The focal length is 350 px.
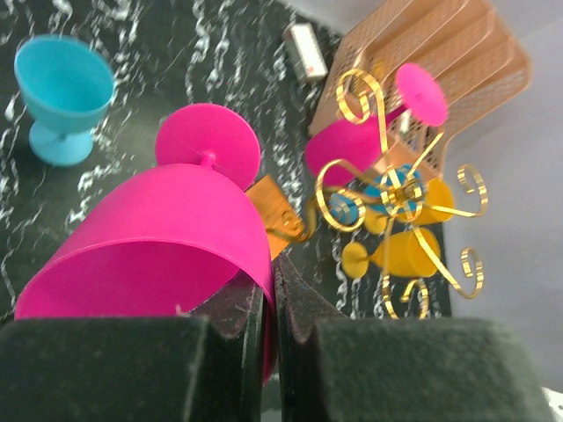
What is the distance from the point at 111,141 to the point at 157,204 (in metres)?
0.457

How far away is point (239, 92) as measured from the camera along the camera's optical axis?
647 mm

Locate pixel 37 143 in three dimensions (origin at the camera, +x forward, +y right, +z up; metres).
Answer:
(0.446, -0.311, 0.091)

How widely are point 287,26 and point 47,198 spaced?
59.3 centimetres

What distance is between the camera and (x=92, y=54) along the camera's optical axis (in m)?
0.354

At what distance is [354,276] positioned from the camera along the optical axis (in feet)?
2.317

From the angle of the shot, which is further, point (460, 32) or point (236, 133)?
point (460, 32)

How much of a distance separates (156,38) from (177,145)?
1.446ft

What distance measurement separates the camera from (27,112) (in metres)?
0.452

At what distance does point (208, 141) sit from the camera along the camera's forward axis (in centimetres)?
23.8

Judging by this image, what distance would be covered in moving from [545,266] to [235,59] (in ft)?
2.587

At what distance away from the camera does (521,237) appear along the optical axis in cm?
79.4

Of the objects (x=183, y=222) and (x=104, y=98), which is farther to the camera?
(x=104, y=98)

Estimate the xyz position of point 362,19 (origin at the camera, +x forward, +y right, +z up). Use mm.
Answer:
(784, 201, 444)

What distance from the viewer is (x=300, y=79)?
2.394ft

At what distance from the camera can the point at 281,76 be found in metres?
0.713

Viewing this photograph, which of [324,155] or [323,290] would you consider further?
[323,290]

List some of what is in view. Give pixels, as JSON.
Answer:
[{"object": "pink glass", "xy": [157, 246]}]
